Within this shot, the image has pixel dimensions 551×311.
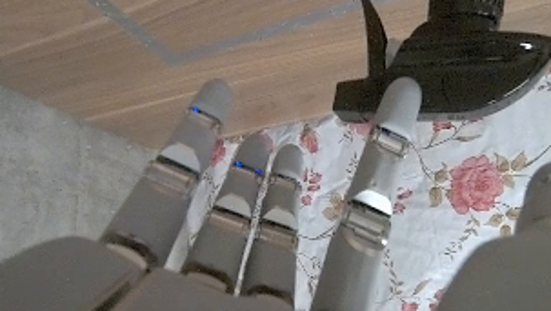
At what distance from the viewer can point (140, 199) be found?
110 mm

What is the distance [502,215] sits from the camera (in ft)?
1.860

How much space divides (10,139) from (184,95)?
22.4 cm

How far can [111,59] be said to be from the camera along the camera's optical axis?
1.664ft

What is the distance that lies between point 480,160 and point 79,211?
61.4 cm

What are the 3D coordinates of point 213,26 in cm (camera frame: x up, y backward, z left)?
(12.5, -45.9, 6.4)

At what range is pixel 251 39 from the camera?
48.3 centimetres

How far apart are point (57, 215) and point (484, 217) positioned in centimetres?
62.2

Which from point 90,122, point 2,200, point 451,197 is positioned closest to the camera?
point 2,200

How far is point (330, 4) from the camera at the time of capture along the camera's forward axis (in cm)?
43.1

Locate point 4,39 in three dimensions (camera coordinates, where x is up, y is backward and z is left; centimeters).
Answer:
(11.0, -46.8, 28.3)

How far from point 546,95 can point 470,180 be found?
15.7 cm

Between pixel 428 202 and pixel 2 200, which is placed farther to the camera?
pixel 428 202

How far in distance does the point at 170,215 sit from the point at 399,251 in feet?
1.858

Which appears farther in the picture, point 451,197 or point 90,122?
point 90,122

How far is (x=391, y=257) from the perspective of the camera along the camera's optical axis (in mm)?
616

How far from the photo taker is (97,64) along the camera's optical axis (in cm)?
51.7

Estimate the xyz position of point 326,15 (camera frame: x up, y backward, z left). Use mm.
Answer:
(136, -447, -56)

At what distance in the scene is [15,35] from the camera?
0.463 m

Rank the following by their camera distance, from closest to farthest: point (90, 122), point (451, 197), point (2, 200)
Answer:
point (2, 200) → point (451, 197) → point (90, 122)

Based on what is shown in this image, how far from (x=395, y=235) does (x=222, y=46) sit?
1.202 feet

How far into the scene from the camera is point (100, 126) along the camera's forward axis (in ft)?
2.239
